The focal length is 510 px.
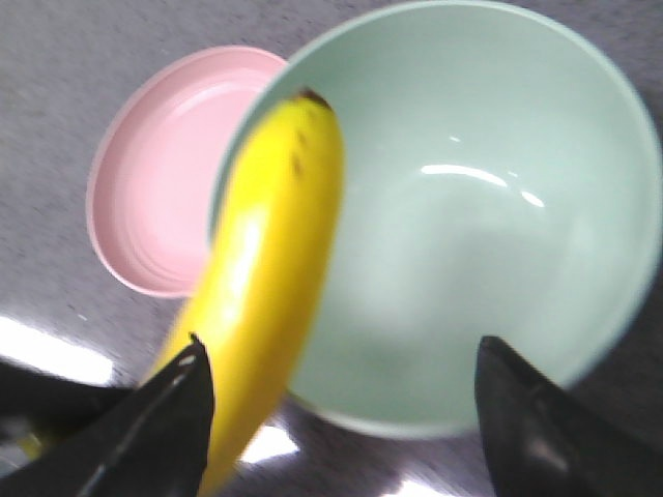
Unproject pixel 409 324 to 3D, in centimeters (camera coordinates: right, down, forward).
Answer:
(4.2, 4.9, 28.4)

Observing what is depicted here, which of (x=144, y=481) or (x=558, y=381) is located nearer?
(x=144, y=481)

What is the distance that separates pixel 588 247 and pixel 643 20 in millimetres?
179

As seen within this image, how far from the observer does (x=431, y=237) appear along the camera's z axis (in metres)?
0.300

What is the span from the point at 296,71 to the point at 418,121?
76 millimetres

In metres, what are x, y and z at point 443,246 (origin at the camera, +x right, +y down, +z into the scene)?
(0.063, 0.005, 0.295)

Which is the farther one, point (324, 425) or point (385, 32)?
point (324, 425)

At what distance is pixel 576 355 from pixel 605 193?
0.237 ft

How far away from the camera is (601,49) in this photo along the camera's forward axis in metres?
0.312

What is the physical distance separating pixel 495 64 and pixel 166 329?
0.273 meters

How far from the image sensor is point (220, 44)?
450mm

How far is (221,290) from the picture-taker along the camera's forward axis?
0.165m

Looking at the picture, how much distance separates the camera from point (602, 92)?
0.208 meters

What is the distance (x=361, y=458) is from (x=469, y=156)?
0.595 ft

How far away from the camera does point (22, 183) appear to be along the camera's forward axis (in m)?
0.486

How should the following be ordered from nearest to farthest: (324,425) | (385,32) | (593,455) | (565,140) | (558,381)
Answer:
(593,455)
(558,381)
(565,140)
(385,32)
(324,425)

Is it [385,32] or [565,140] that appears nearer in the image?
[565,140]

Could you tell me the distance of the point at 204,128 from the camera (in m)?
0.413

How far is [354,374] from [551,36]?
0.575 ft

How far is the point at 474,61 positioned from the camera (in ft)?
0.850

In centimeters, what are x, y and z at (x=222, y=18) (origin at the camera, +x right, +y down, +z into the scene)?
(-10.2, -19.8, 46.1)

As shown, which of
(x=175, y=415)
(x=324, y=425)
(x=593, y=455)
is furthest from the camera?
(x=324, y=425)

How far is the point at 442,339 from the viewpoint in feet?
0.889
